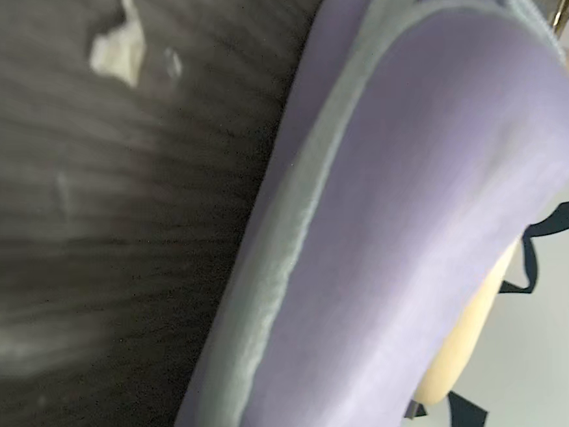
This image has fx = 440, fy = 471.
the surface at (184, 259) observed depth ... 7 centimeters
depth at the surface at (328, 282) ... 7 centimeters
the surface at (394, 125) depth ... 7 centimeters
